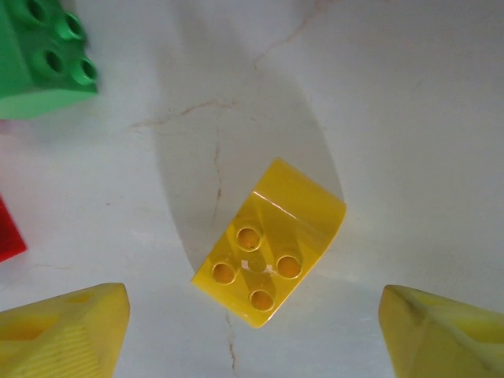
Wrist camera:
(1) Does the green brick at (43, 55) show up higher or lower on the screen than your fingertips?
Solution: higher
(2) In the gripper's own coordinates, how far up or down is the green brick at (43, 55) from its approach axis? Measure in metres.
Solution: up 0.067 m
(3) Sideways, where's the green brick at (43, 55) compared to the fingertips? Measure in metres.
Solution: left 0.066 m
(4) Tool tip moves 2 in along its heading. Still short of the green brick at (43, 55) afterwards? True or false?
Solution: false
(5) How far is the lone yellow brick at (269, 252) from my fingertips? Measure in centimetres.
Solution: 1.7 cm
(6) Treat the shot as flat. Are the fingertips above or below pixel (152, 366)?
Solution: above
